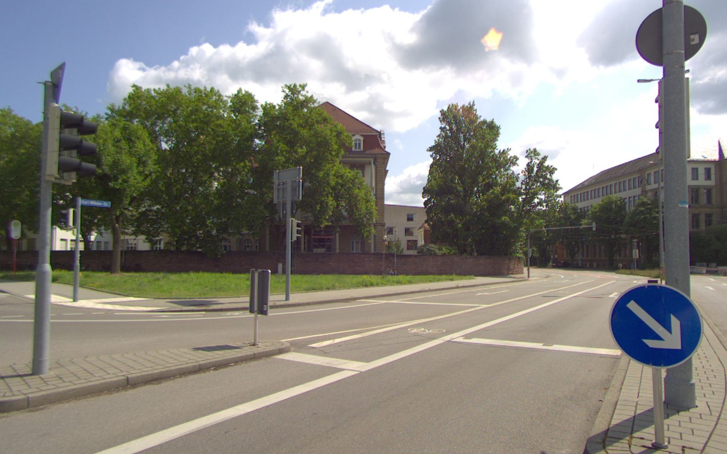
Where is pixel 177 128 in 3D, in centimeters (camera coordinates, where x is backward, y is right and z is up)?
(-4153, -1724, 875)

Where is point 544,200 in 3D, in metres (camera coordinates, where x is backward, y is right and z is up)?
(-53.24, 21.75, 3.11)

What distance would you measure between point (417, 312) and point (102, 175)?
25.2 meters

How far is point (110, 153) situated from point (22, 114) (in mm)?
35853

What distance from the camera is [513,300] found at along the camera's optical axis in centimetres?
1636

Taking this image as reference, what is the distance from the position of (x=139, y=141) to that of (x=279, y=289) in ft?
62.5

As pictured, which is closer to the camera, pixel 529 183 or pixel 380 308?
pixel 380 308

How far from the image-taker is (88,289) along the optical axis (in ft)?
57.2

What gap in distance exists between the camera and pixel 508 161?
197 feet

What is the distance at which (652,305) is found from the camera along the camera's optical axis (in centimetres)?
325

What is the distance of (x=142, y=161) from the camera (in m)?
32.4

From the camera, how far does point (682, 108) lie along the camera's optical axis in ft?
14.9

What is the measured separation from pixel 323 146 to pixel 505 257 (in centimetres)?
2754

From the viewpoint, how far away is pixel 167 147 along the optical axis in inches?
1708

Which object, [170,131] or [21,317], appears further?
[170,131]

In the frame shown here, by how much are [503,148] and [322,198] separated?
2837 cm

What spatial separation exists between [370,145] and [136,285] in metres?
45.1

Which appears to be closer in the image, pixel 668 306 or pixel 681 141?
pixel 668 306

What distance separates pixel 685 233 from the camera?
79.2m

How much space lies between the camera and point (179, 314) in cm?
1220

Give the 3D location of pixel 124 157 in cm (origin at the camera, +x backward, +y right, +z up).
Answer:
(-2830, -1504, 418)

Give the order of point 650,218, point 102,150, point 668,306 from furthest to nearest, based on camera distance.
1. point 650,218
2. point 102,150
3. point 668,306

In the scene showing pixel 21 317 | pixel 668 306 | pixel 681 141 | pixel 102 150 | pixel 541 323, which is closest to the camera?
pixel 668 306
